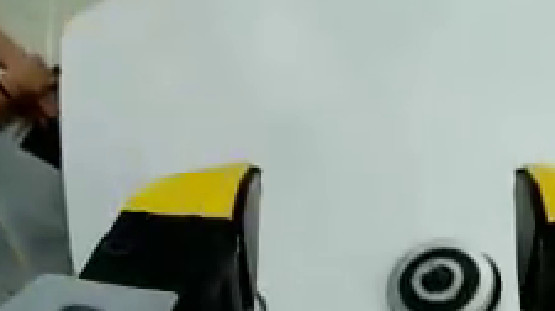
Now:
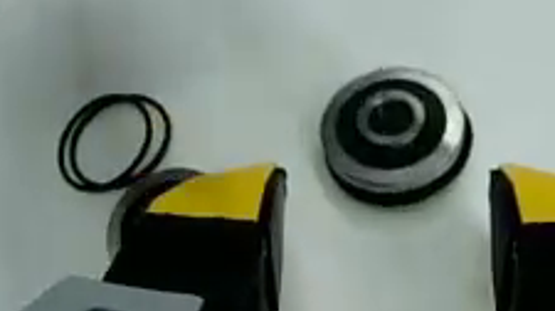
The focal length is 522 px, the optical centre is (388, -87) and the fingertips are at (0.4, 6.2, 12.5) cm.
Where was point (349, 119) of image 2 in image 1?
[407, 282]
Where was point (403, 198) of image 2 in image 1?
out of view
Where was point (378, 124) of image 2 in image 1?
[429, 284]
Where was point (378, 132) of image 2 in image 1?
[430, 290]
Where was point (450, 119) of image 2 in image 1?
[482, 274]
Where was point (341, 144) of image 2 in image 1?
[402, 300]
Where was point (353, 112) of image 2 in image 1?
[410, 276]
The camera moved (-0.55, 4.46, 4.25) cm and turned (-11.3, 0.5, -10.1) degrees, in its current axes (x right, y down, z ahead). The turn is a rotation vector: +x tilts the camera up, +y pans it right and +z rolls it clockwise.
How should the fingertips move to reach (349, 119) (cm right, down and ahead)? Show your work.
Same point in image 1: (407, 282)
Lens distortion: too large to triangulate
Estimated depth ≈ 13.9 cm
Right of the camera ≈ -1.1 cm
Down from the camera ≈ 5.8 cm
Offset = (right, down, depth) - fingertips = (-1.1, 5.8, 13.9) - (0.4, 6.2, 12.5) = (-1.5, -0.4, 1.4) cm
If I closed now, would that point be between the fingertips? maybe
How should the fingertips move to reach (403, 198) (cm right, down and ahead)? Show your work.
Same point in image 1: out of view, so can't triangulate
Estimated depth ≈ 12.6 cm
Right of the camera ≈ 0.4 cm
Down from the camera ≈ 7.7 cm
Offset = (right, down, depth) - fingertips = (0.4, 7.7, 12.6) - (0.4, 6.2, 12.5) = (0.0, 1.5, 0.1) cm
If I closed now, would that point be between the fingertips? maybe
